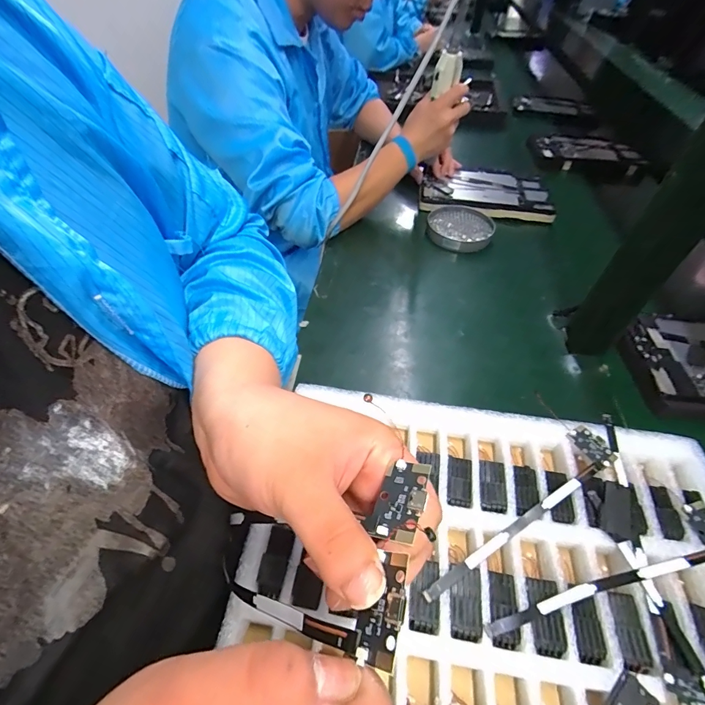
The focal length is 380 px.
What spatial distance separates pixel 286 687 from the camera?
114 mm

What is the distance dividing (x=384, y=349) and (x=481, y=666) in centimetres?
33.6

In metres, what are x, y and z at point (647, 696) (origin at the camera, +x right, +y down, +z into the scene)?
(0.162, 0.189, 0.207)

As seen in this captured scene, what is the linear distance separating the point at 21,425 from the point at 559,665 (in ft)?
1.009

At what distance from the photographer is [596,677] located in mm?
215

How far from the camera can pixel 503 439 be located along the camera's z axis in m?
0.313

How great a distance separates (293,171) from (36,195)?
44.8 centimetres

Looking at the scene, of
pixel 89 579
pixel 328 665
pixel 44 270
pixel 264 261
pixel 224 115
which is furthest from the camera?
pixel 224 115

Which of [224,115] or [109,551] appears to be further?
[224,115]

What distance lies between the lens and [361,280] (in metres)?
0.586

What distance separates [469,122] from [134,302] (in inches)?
45.96

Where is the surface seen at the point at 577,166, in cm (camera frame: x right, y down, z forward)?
(57.1, -47.3, 95.8)

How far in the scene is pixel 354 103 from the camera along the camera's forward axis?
36.38 inches

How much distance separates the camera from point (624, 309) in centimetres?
48.1

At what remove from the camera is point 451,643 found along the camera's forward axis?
0.737 feet

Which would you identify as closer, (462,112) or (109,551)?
(109,551)

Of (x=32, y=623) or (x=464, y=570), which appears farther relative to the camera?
(x=464, y=570)

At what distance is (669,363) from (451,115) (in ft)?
1.683

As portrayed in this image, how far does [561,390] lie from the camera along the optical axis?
0.454 meters

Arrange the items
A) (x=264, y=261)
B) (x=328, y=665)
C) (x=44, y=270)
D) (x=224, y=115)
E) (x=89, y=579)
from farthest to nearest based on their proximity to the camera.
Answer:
(x=224, y=115) → (x=264, y=261) → (x=89, y=579) → (x=44, y=270) → (x=328, y=665)

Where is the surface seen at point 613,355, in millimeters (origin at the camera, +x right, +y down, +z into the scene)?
(337, 4, 487)

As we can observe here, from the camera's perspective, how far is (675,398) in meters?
0.442

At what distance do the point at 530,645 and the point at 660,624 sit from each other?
8.2cm
